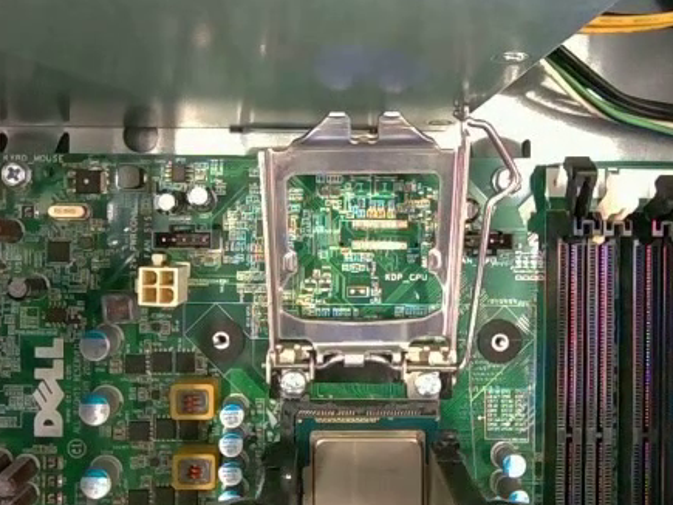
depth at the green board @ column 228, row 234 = 6.5 in
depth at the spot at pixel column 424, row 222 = 6.6 in
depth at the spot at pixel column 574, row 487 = 6.6 in
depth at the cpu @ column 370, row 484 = 6.3 in
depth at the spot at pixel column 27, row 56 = 4.0 in
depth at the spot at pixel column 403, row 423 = 6.4 in
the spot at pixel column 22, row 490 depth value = 6.3 in
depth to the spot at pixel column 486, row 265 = 6.6 in
